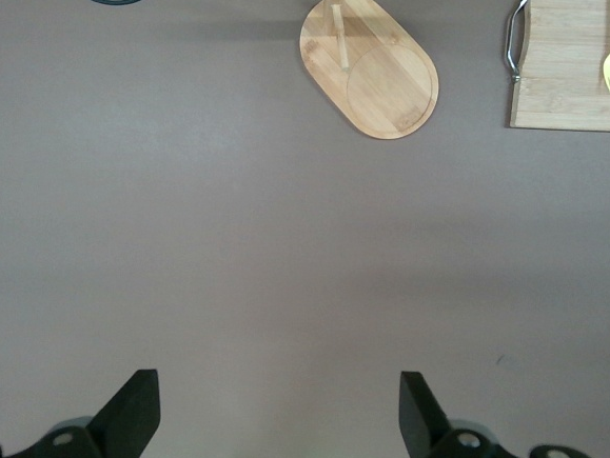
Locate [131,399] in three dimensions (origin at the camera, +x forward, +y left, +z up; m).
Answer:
(0.126, 0.055, -0.054)

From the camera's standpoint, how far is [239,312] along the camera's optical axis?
0.638 meters

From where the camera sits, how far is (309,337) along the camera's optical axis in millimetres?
643

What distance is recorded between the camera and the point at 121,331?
647 mm

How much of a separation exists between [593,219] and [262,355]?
547 mm

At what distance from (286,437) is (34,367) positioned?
43.1 cm

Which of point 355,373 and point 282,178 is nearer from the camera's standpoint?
point 282,178

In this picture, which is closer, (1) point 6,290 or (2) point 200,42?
(2) point 200,42

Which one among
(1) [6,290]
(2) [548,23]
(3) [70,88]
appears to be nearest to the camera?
(2) [548,23]

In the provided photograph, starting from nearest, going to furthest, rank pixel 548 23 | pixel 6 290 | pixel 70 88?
pixel 548 23 → pixel 70 88 → pixel 6 290

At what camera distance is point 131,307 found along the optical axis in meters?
0.640

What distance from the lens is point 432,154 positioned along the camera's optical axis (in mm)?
597

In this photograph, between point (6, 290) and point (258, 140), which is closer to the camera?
point (258, 140)

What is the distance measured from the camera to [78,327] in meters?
0.647

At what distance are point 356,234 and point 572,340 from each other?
0.385 metres

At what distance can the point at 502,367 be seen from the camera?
645 millimetres

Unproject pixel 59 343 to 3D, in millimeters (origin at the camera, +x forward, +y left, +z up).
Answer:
(652, 398, -186)

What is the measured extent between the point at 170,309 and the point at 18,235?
25.8cm

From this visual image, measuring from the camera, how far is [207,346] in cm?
64.8

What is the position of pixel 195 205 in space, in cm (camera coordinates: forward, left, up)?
(61.4, 16.5, 3.4)

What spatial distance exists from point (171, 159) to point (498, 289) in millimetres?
534

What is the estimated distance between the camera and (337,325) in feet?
2.096

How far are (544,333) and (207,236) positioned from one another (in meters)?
0.548
